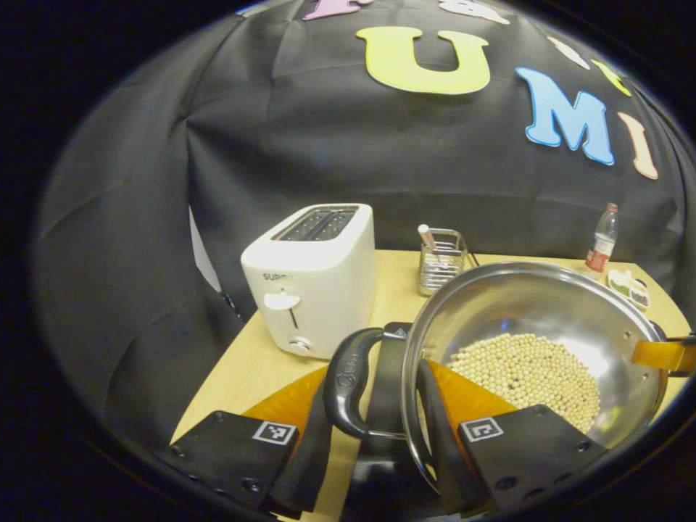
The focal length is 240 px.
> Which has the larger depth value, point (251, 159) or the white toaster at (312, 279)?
Point (251, 159)
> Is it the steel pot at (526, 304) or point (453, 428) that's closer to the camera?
Point (453, 428)
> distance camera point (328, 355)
0.277 m
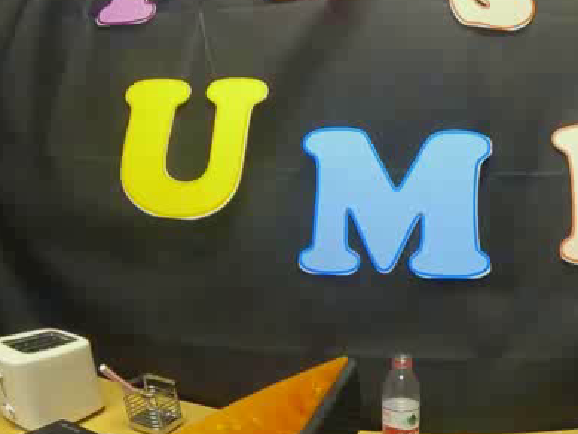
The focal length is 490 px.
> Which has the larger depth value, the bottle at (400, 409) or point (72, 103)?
Point (72, 103)
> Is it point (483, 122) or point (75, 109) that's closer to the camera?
Point (483, 122)
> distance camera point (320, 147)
0.894 m
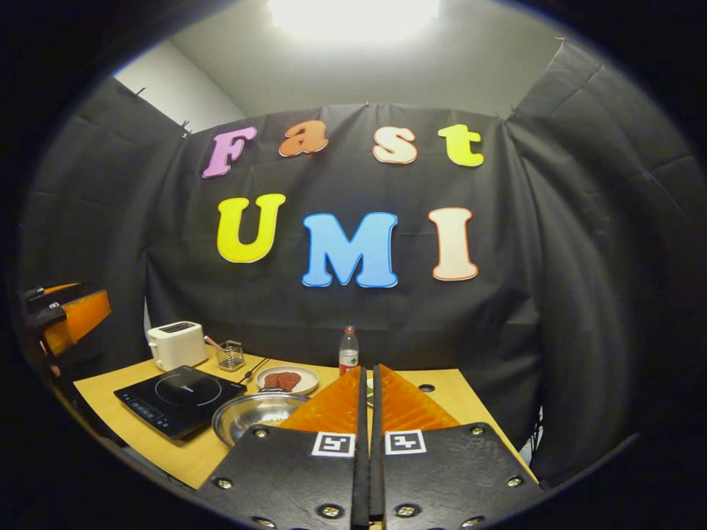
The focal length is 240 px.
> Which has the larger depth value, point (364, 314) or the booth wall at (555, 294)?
Point (364, 314)
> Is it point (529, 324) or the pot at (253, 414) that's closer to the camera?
The pot at (253, 414)
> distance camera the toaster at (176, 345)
0.581 m
